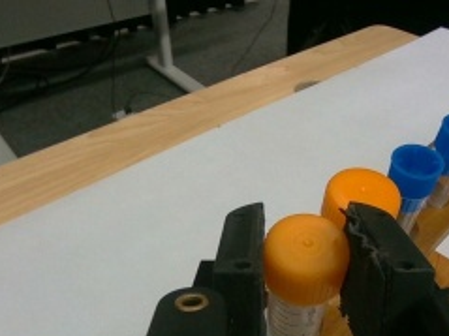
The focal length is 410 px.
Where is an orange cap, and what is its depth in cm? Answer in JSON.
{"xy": [307, 248], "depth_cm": 9.1}
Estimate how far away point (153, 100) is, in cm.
161.5
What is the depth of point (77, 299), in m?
0.230
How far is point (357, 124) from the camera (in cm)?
37.5
